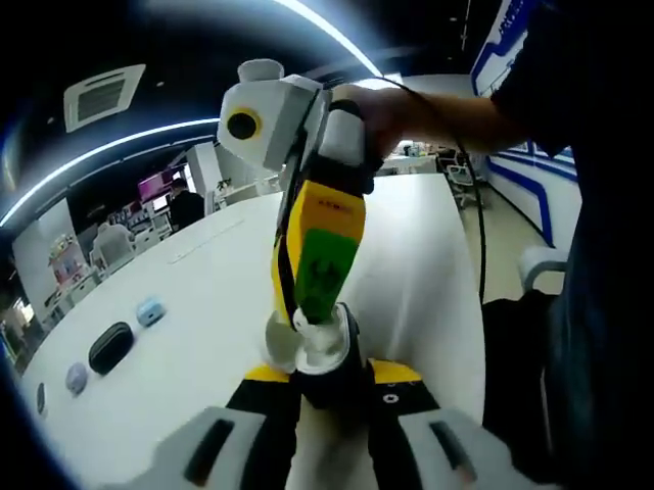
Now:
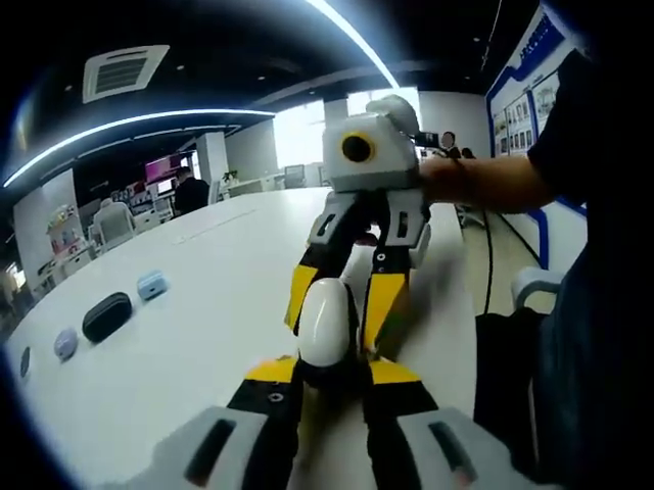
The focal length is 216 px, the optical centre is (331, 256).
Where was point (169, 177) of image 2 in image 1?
[163, 193]
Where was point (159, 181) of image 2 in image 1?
[154, 198]
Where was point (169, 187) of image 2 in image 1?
[164, 203]
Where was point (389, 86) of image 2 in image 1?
[372, 75]
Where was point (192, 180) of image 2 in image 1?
[186, 193]
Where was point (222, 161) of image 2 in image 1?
[214, 170]
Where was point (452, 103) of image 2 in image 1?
[437, 85]
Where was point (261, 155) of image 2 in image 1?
hidden
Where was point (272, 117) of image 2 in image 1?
hidden
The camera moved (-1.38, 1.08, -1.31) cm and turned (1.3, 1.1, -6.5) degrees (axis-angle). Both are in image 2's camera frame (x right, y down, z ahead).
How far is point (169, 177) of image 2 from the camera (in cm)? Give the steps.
Match in image 1: (163, 193)
Lens distortion: too large to triangulate
Estimated depth ≈ 224.1 cm
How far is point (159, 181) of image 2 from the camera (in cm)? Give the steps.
Match in image 1: (154, 198)
Lens distortion: too large to triangulate
Estimated depth ≈ 219.2 cm
